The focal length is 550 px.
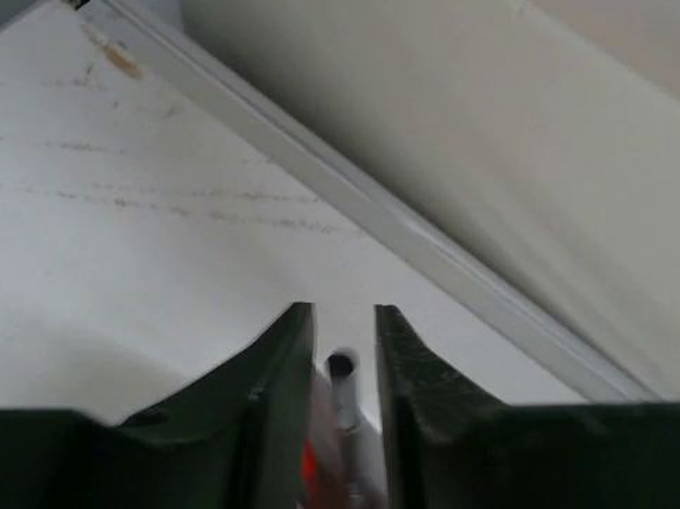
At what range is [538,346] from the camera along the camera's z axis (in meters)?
0.404

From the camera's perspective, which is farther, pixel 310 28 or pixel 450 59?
pixel 310 28

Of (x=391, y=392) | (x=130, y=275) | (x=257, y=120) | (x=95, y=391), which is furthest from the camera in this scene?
(x=257, y=120)

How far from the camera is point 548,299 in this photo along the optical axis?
1.341 ft

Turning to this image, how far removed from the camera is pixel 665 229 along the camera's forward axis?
0.957ft

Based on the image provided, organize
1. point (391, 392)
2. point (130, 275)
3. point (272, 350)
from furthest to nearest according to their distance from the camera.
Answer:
point (130, 275) → point (272, 350) → point (391, 392)

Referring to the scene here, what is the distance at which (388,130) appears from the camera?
14.92 inches

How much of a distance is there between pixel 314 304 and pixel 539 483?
317 mm

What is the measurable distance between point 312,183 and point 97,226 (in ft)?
0.458

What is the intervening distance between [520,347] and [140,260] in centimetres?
26.7

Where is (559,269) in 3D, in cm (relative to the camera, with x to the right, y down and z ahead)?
(15.3, 1.1, 37.4)

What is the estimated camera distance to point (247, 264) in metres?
0.340

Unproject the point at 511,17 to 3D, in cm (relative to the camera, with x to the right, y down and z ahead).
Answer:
(8.4, -11.6, 26.1)

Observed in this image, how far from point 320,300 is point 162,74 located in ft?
0.593

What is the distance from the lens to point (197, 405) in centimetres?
8.1

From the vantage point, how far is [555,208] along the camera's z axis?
0.333 metres

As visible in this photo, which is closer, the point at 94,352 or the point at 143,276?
the point at 94,352

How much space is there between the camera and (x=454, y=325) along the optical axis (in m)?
0.378

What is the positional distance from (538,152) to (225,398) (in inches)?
10.78

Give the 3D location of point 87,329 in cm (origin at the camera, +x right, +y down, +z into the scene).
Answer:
(-13.5, 4.0, 29.6)

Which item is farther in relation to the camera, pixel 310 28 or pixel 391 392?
pixel 310 28

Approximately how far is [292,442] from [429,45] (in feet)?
0.847

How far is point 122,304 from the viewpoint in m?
0.307
